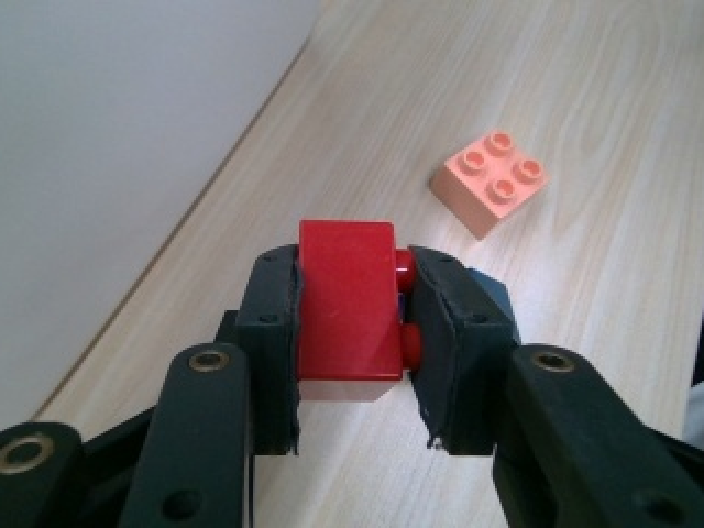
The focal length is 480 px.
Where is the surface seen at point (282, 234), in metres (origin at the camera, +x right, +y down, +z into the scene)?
(-0.028, -0.012, 0.190)

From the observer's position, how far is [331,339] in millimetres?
81

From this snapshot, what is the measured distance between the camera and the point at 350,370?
0.258 ft

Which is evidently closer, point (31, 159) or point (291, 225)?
point (31, 159)

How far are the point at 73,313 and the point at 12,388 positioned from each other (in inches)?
1.00

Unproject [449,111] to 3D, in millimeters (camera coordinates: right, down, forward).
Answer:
(46, -73, 230)

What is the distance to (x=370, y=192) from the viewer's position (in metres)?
0.205

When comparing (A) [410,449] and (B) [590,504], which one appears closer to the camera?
(B) [590,504]

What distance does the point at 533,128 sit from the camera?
0.767ft

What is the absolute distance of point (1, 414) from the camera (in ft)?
0.417

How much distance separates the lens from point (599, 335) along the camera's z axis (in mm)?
195

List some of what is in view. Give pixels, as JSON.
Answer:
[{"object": "red brick", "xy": [348, 313]}]

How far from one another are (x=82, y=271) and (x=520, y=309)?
0.515 feet

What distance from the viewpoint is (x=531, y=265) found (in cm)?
20.3

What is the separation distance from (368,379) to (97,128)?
0.083 metres

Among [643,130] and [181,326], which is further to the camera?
[643,130]

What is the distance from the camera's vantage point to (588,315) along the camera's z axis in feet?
0.649

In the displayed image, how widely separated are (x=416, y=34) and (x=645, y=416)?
0.659 feet
